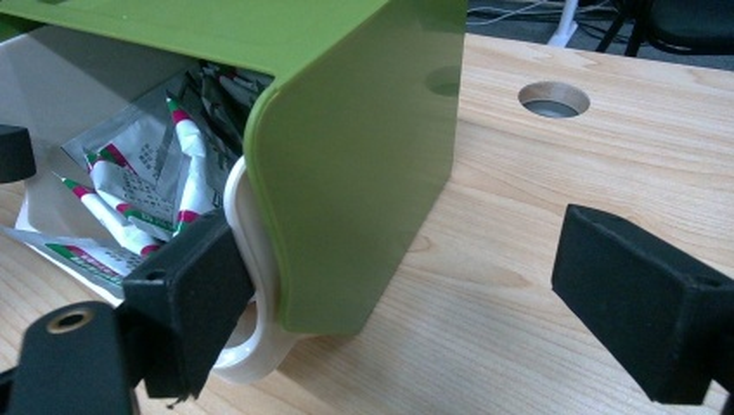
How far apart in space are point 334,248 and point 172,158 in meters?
0.10

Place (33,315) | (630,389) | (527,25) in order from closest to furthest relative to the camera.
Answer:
1. (630,389)
2. (33,315)
3. (527,25)

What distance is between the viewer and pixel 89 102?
161 millimetres

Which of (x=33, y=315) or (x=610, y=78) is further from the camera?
(x=610, y=78)

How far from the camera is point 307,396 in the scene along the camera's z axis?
0.514 feet

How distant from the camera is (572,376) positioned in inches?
6.00

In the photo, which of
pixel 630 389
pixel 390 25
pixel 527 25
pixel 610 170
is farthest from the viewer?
pixel 527 25

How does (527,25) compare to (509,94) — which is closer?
(509,94)

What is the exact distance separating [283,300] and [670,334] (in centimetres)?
7.9

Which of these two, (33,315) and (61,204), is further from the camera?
(33,315)

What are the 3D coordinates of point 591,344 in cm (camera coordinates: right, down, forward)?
(9.6, 5.9, 16.0)

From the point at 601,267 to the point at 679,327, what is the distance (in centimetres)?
1.9

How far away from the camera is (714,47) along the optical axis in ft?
2.23

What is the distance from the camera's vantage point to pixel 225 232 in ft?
0.25

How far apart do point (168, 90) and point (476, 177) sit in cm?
17.6

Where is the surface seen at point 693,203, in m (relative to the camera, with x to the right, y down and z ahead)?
(0.179, -0.002, 0.205)

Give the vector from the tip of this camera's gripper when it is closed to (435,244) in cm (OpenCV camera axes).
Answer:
(2.8, 1.4, 9.0)

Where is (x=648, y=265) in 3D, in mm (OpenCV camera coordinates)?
(51, 11, 68)

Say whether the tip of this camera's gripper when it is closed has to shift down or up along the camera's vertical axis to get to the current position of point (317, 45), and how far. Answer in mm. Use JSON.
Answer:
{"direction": "up", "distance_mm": 44}

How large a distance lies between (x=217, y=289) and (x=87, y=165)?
13.1 cm

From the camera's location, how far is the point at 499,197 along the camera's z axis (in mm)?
220

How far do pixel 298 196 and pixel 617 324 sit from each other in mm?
75

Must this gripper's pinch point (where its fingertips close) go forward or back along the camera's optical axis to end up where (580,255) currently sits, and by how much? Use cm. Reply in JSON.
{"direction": "back", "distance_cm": 2.6}

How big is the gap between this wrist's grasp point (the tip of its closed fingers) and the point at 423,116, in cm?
6.5

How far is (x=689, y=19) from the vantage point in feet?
2.31

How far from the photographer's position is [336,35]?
3.51 inches

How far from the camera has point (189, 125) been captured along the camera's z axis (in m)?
0.16
